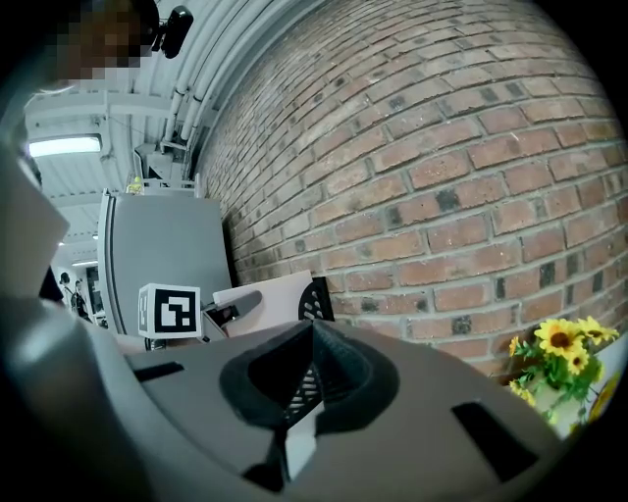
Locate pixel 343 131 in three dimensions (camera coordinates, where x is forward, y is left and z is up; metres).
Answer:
(0.303, -0.077, 0.286)

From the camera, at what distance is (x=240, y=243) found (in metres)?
0.679

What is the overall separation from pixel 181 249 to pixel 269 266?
15.35 inches

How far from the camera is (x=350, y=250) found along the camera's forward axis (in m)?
0.330

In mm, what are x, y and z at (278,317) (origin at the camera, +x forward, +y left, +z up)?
(276, 68, -136)

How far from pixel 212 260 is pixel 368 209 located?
654 mm

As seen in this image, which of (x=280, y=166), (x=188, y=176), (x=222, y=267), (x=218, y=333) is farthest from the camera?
(x=188, y=176)

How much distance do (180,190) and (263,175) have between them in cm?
99.8

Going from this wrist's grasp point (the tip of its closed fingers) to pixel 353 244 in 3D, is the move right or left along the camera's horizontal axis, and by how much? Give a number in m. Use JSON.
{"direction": "right", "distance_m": 0.099}

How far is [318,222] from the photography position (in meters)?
0.379

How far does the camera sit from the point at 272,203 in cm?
49.3

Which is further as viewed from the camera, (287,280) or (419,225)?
(287,280)

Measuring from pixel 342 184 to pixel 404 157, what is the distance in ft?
0.473

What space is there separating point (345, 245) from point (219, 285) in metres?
0.585

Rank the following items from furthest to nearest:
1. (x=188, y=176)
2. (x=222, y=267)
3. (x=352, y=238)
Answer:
1. (x=188, y=176)
2. (x=222, y=267)
3. (x=352, y=238)

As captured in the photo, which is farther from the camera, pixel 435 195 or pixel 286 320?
pixel 286 320

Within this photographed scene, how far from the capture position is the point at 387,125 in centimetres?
24.0

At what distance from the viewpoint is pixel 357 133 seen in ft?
0.928

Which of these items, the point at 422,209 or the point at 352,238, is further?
the point at 352,238

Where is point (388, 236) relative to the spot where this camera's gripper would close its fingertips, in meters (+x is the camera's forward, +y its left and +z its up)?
(0.169, -0.157, 0.077)

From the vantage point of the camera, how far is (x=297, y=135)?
39.4 centimetres

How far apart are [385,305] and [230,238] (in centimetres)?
80.0

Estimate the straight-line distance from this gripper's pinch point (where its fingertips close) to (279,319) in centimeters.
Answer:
20.0

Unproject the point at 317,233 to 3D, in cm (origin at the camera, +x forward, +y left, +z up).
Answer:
(38.5, -1.3, 3.9)

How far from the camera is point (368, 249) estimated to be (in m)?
0.303

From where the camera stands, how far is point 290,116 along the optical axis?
0.403 metres

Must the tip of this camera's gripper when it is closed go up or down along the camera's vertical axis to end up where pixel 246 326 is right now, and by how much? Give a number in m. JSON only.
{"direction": "down", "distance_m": 0.087}
